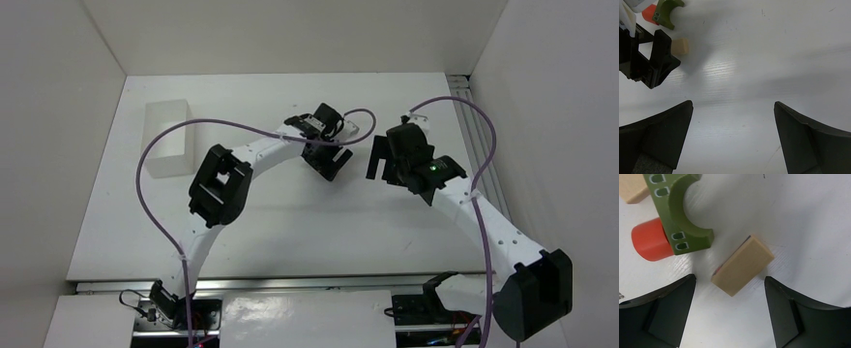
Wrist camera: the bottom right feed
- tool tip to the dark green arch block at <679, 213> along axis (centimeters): 2
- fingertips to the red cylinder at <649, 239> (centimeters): 8
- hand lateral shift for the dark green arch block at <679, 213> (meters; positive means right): -0.04
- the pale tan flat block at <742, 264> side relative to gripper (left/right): right
